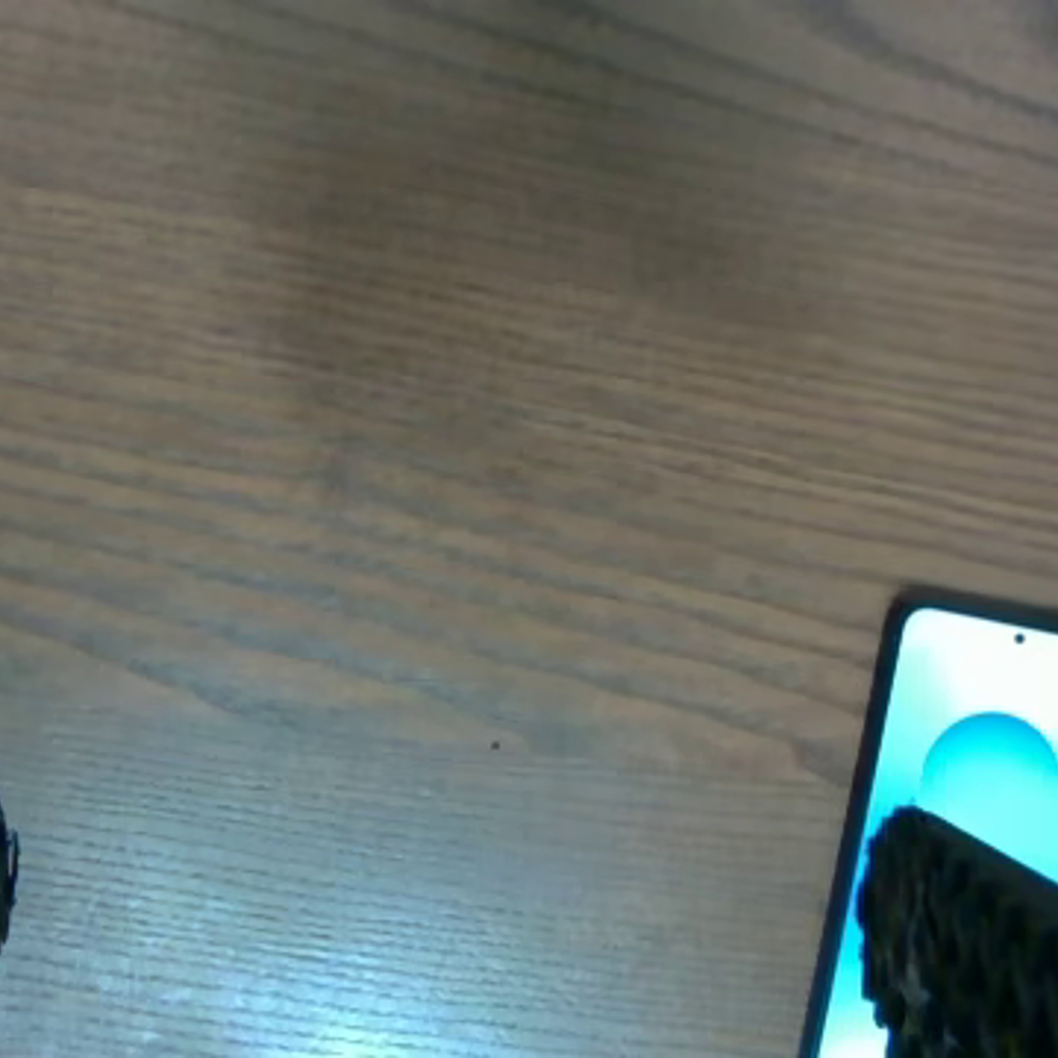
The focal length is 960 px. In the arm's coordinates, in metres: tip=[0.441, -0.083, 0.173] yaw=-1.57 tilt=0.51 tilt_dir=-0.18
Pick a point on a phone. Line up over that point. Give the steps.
Phone: at (994, 733)
Going straight down, the gripper lands at: (367, 678)
Error right in the image ≈ 0.184 m
Error up in the image ≈ -0.015 m
Image right, in the arm's axes = (cos(yaw), sin(yaw)) = (cos(-1.57), sin(-1.57)) = (0.001, -1.000)
Image up, in the arm's axes = (-sin(yaw), cos(yaw)) = (1.000, 0.001)
Move = error right * image right + error up * image up = 0.184 * (0.001, -1.000) + (-0.015) * (1.000, 0.001) = (-0.015, -0.184) m
Goal = tip + move = (0.441, -0.083) + (-0.015, -0.184) = (0.426, -0.267) m
Distance to move = sqrt((-0.015)^2 + (-0.184)^2) = 0.185 m
Lined up to begin with (within 0.02 m)? 0.185 >= 0.02, so no
